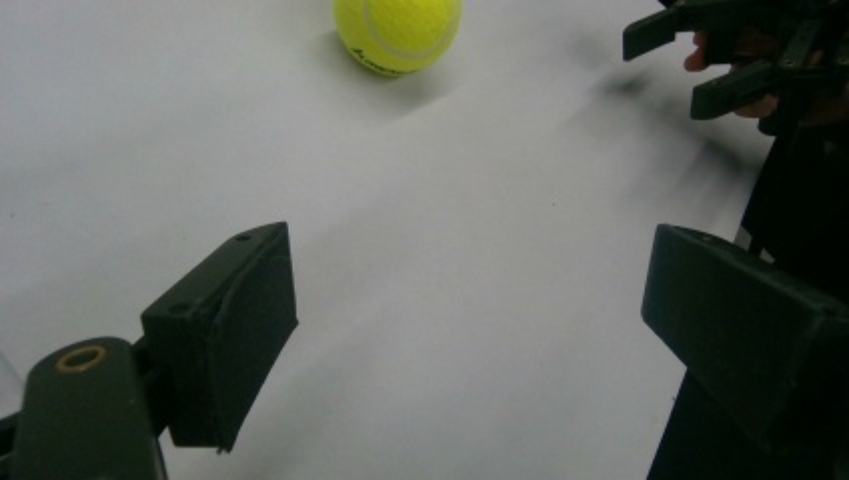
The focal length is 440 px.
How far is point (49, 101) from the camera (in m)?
0.172
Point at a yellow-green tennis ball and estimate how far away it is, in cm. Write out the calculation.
Pixel: (397, 33)
Edge pixels: (341, 38), (453, 38)
Size in pixels = 453 - 341 = 112 px
Real size ≈ 5.8 cm
Depth = focal length * real size / size in pixels = 440 * 5.8 / 112 = 22.8 cm
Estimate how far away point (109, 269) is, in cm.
15.3
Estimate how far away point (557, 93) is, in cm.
31.1
